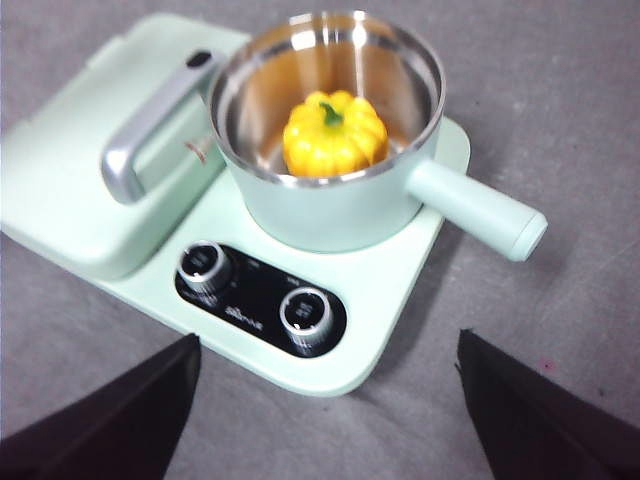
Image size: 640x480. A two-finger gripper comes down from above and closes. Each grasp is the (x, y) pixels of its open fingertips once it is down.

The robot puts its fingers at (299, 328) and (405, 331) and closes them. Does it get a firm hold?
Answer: No

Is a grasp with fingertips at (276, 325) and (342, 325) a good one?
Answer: Yes

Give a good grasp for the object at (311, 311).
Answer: [[270, 334], [347, 308]]

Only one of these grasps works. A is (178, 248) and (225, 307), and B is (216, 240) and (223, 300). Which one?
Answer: A

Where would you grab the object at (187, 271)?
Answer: [[182, 294], [231, 250]]

